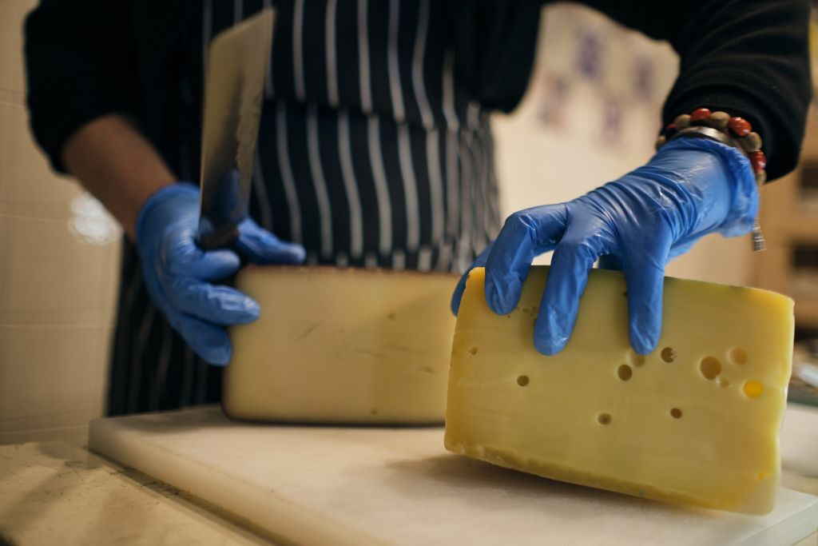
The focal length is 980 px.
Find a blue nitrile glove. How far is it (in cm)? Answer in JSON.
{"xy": [623, 236], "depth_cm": 56.6}
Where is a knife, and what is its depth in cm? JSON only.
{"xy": [232, 125], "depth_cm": 67.3}
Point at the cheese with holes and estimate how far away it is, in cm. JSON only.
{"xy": [629, 394], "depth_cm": 55.1}
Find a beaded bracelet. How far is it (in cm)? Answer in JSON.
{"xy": [724, 136], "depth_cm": 62.3}
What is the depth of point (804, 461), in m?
0.676
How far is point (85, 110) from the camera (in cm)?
82.9
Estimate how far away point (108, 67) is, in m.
0.872
